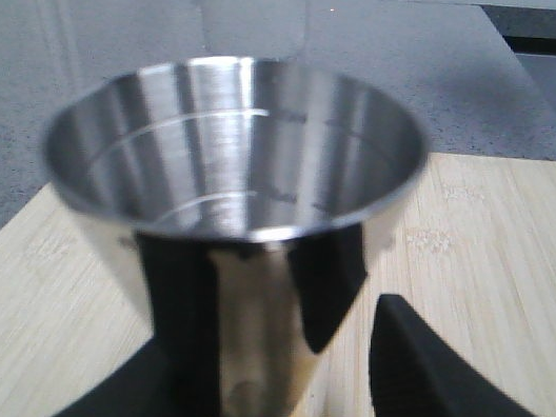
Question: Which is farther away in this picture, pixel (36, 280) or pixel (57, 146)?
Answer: Pixel (36, 280)

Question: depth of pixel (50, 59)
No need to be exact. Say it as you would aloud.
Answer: Forty-seven centimetres

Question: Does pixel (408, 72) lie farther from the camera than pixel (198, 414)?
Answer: Yes

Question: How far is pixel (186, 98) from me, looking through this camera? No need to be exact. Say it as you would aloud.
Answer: Nine centimetres

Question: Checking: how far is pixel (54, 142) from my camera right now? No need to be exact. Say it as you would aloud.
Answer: Seven centimetres

